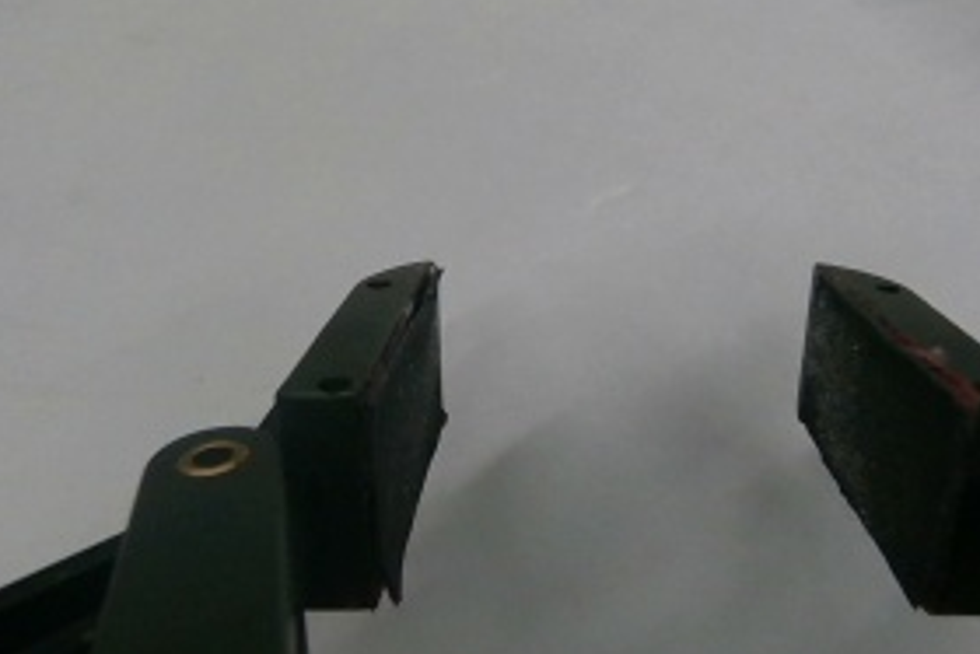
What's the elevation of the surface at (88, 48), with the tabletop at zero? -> ~0 inches
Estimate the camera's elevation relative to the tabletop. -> ~4 inches
